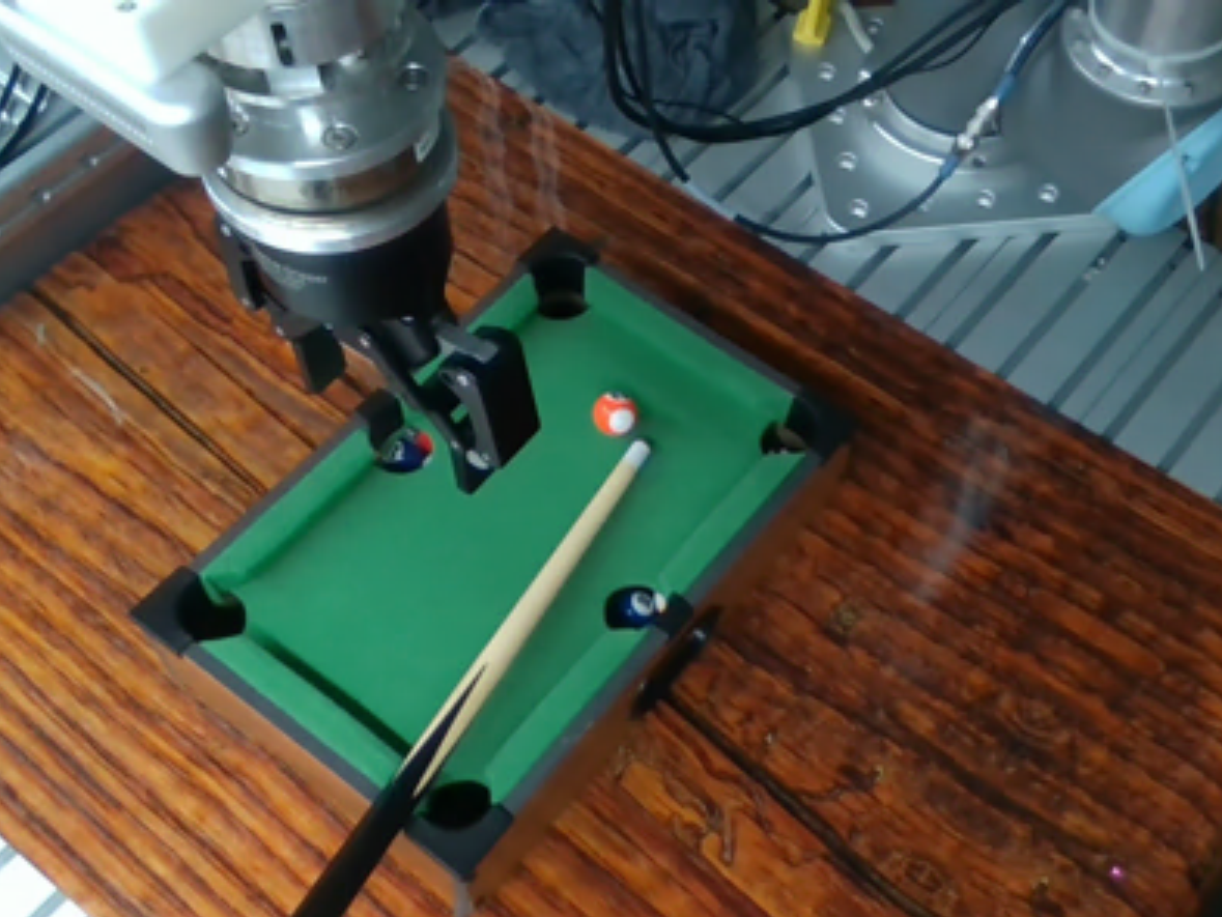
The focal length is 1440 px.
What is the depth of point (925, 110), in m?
0.983
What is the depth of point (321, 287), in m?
0.513
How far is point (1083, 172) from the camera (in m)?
0.896
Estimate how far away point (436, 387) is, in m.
0.576
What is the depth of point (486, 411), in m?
0.553
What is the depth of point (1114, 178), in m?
0.879
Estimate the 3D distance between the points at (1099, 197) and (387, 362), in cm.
52.9
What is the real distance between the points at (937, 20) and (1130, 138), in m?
0.156
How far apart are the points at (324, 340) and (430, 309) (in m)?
0.114
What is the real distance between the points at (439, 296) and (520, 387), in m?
0.047
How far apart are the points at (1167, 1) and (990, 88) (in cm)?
15.9
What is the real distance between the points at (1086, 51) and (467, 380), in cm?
49.5
